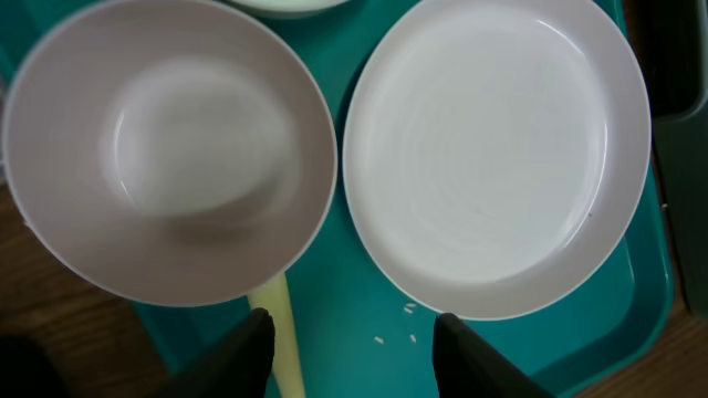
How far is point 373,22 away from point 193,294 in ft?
0.516

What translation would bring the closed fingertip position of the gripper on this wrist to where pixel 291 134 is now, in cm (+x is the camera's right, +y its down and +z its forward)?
(-3.0, -6.5, 7.4)

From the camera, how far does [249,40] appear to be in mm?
141

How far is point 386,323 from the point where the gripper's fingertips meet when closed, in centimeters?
12.8

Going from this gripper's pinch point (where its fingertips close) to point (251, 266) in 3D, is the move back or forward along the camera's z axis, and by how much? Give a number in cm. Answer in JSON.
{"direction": "forward", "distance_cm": 6.3}

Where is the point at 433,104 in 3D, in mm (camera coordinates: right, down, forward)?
(42, -52, 197)

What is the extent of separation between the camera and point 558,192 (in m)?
0.223

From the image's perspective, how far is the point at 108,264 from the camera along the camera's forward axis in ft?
0.470

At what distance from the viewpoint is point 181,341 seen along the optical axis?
18.8 centimetres

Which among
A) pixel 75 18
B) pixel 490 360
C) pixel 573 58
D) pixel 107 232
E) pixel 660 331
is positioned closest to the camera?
pixel 490 360

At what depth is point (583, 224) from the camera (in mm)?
227

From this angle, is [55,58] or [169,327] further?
[169,327]

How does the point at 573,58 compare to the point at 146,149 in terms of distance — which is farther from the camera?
the point at 573,58

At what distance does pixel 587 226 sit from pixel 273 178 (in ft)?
0.643

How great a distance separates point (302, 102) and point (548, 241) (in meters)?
0.175

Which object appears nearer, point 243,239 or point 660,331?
point 243,239

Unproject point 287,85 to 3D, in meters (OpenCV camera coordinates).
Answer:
(-0.030, -0.049, 0.154)

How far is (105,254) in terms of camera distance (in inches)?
5.67

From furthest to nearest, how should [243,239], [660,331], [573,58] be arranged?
[660,331], [573,58], [243,239]

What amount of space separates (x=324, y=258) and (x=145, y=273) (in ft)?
0.288

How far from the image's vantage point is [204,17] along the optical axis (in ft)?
0.444

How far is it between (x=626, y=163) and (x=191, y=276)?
253mm

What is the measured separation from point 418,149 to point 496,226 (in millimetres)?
69

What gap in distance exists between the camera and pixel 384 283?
8.31 inches

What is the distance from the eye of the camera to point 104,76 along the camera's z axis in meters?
0.138

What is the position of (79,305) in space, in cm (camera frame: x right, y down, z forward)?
(-14.3, 5.5, 18.4)

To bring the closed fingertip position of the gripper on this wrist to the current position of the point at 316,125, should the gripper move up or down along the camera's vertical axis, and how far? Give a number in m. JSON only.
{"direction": "up", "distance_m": 0.065}
